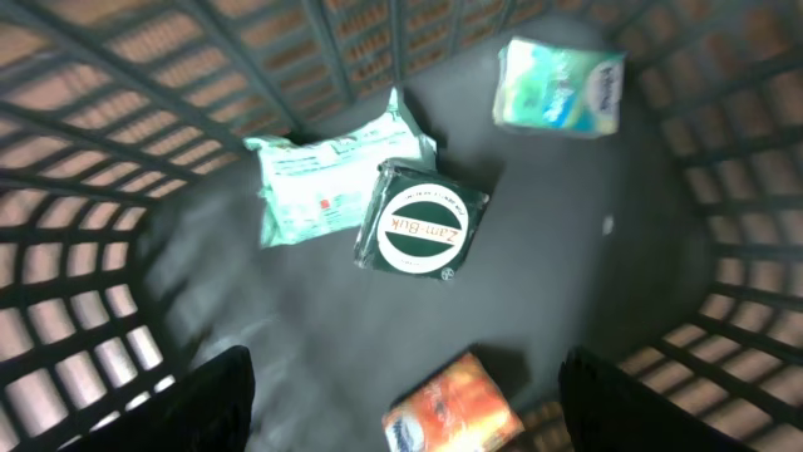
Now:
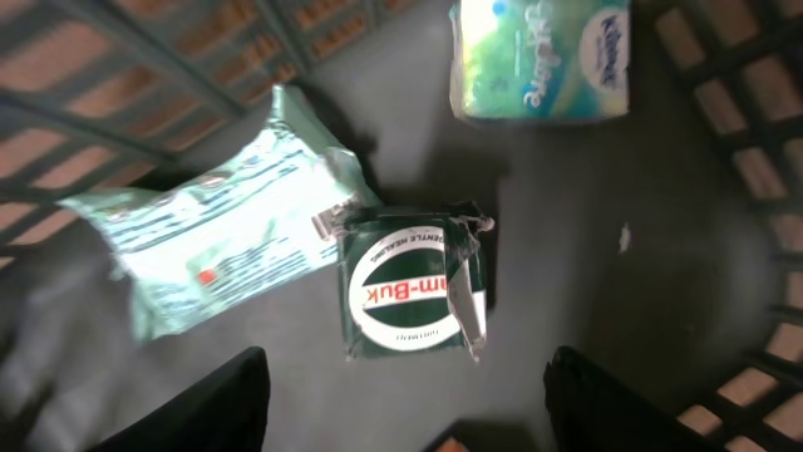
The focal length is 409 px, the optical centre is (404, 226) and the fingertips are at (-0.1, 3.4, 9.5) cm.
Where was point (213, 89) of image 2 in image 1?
[347, 84]
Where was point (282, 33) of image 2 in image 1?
[397, 53]
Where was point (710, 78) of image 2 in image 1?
[672, 116]
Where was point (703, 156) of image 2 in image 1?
[666, 171]
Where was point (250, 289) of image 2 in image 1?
[348, 221]
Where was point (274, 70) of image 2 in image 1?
[383, 77]
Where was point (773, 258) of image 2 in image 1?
[709, 247]
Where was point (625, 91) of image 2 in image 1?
[615, 117]
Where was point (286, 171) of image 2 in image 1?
[393, 143]
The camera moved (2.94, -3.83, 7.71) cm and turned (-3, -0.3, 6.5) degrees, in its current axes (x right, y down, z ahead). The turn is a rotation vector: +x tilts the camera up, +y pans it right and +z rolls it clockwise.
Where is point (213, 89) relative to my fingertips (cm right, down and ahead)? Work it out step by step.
Match in image 1: (347, 84)
Lens distortion: small
Corrected for the turn = (347, 84) rotated by (3, 0.3, -6.5) degrees = (331, 67)
Shift in x = 331 - 213 = 118 px
Pixels from centre = 331 - 404 = -73 px
Depth = (focal length * move right - pixels from centre * move ahead) / shift = (409 * 2.94 - (-73) * 7.71) / 118 = (1202.46 - (-562.83)) / 118 = 1765.29 / 118 = 15.0 cm
Right of the camera = (x - centre x) * depth / focal length = (213 - 404) * 15.0 / 409 = -7.0 cm
Down from the camera = (y - centre y) * depth / focal length = (89 - 226) * 15.0 / 409 = -5.0 cm
From the fingertips = (right, down, depth) - fingertips = (-7.0, -5.0, 15.0) - (-0.1, 3.4, 9.5) = (-6.9, -8.4, 5.5) cm
Between the fingers? no
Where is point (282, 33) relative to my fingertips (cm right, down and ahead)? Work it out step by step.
Match in image 1: (397, 53)
Lens distortion: small
Corrected for the turn = (397, 53) rotated by (3, 0.3, -6.5) degrees = (378, 29)
Shift in x = 378 - 282 = 96 px
Pixels from centre = 378 - 404 = -26 px
Depth = (focal length * move right - pixels from centre * move ahead) / shift = (409 * 2.94 - (-26) * 7.71) / 96 = (1202.46 - (-200.46)) / 96 = 1402.92 / 96 = 14.6 cm
Right of the camera = (x - centre x) * depth / focal length = (282 - 404) * 14.6 / 409 = -4.4 cm
Down from the camera = (y - centre y) * depth / focal length = (33 - 226) * 14.6 / 409 = -6.9 cm
From the fingertips = (right, down, depth) - fingertips = (-4.4, -6.9, 14.6) - (-0.1, 3.4, 9.5) = (-4.3, -10.3, 5.1) cm
Between the fingers? no
